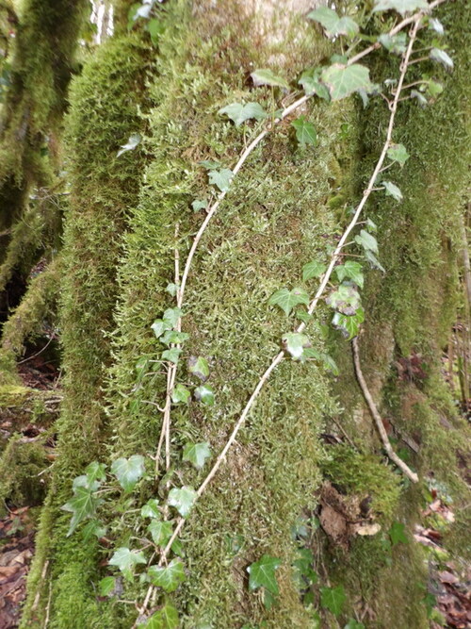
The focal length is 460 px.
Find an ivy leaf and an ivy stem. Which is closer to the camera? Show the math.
Ivy leaf: pixel (346, 79), depth ≈ 44.8 cm
Ivy stem: pixel (325, 278), depth ≈ 50.8 cm
Compare the depths: 44.8 < 50.8
Answer: ivy leaf
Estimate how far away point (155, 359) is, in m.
0.46
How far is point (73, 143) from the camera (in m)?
0.56
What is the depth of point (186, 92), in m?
0.43
